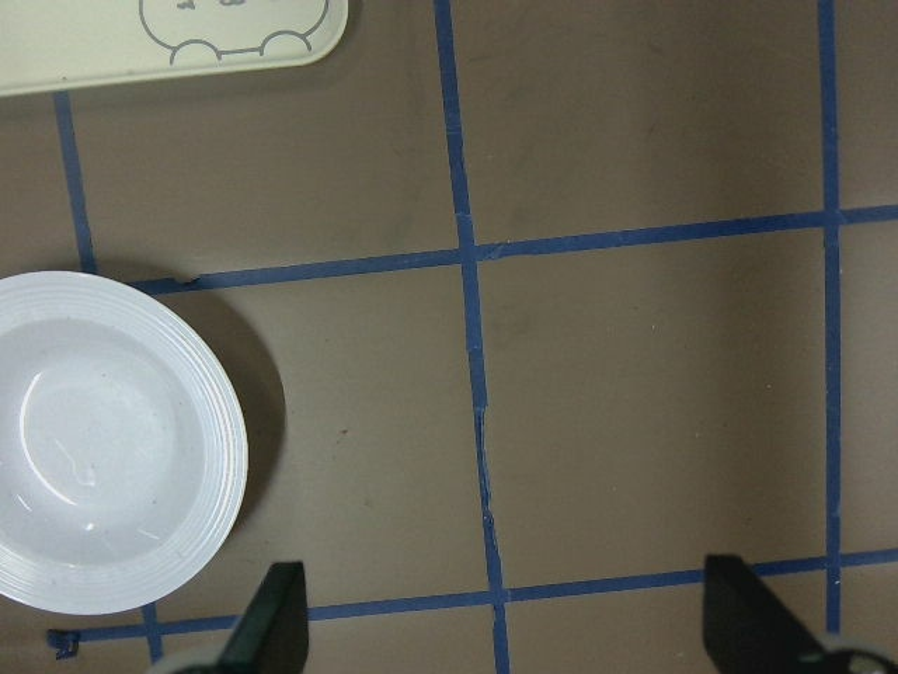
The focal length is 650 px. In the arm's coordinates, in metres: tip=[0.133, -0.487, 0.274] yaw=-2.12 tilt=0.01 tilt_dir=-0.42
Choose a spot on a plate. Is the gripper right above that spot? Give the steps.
Plate: pixel (122, 431)
Going straight down, the gripper lands at: (472, 388)
Gap right in the image: about -0.234 m
Gap up in the image: about -0.025 m
Image right, in the arm's axes = (cos(yaw), sin(yaw)) = (cos(-2.12), sin(-2.12)) = (-0.522, -0.853)
Image up, in the arm's axes = (-sin(yaw), cos(yaw)) = (0.853, -0.522)
Move = gap right * image right + gap up * image up = -0.234 * (-0.522, -0.853) + (-0.025) * (0.853, -0.522) = (0.101, 0.213) m
Goal = tip + move = (0.133, -0.487) + (0.101, 0.213) = (0.234, -0.274) m
Length of the move = sqrt(0.101^2 + 0.213^2) = 0.236 m
Lined up (within 0.02 m)? 0.236 >= 0.02, so no
